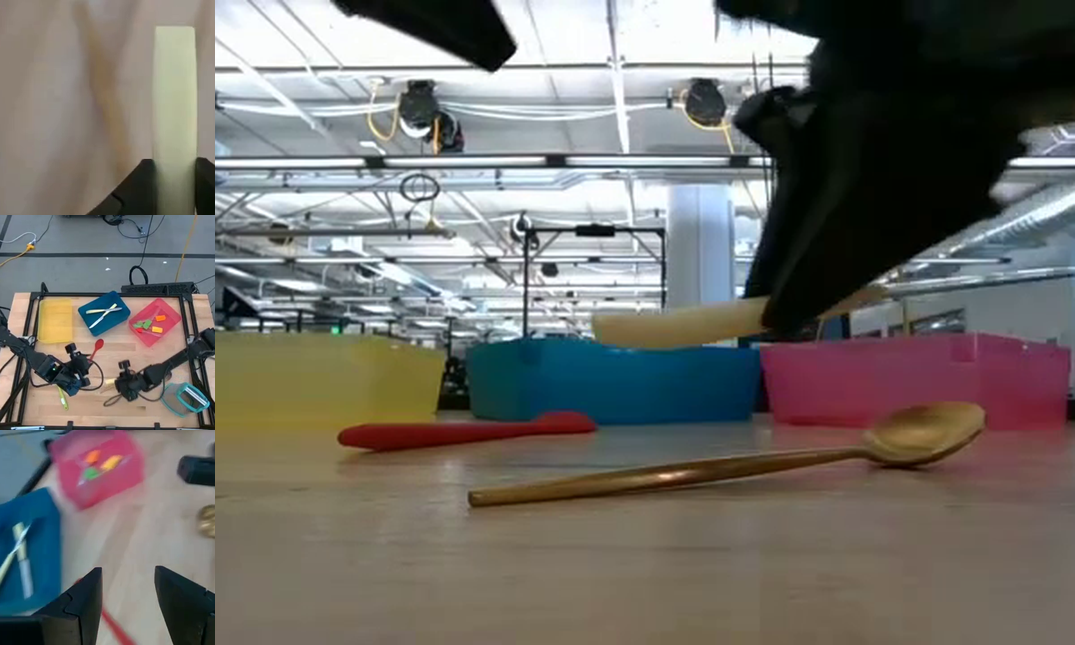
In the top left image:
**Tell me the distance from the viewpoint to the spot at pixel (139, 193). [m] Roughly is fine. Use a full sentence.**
The spot at pixel (139, 193) lies at roughly 0.07 metres from the camera.

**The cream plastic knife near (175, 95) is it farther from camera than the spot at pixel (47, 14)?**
No.

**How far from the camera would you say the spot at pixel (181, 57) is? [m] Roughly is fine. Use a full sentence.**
Relative to the camera, the spot at pixel (181, 57) sits at a depth of 0.12 metres.

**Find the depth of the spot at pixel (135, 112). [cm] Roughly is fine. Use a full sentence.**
From the lens, the spot at pixel (135, 112) is about 16 centimetres away.

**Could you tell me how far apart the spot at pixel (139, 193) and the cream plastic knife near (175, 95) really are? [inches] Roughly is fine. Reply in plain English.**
Straight-line distance, the spot at pixel (139, 193) to the cream plastic knife near (175, 95): 2 inches.

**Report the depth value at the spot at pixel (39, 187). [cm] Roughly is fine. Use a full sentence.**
In camera coordinates, the spot at pixel (39, 187) has a depth of 15 centimetres.

